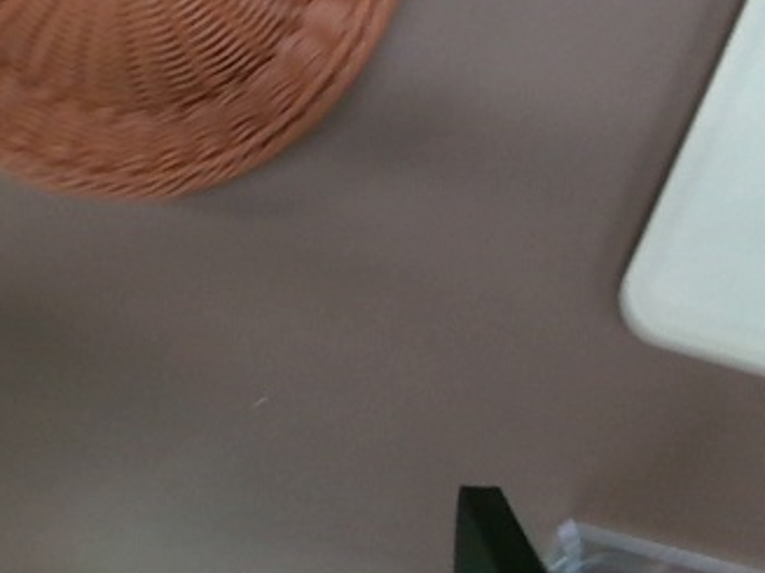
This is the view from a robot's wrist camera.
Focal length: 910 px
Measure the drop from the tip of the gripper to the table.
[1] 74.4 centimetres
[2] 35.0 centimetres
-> 2
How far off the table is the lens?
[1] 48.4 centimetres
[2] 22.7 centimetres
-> 1
